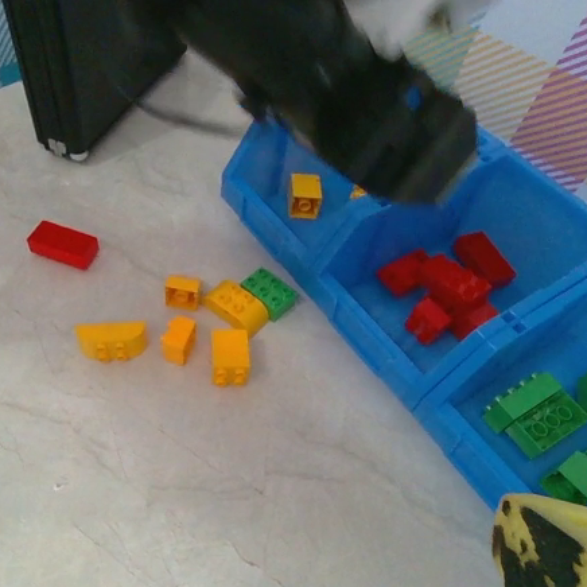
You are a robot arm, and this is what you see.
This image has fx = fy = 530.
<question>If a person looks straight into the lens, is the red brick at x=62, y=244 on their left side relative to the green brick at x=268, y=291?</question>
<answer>no</answer>
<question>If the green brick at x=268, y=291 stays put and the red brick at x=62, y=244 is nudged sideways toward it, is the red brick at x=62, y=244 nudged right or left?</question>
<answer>right</answer>
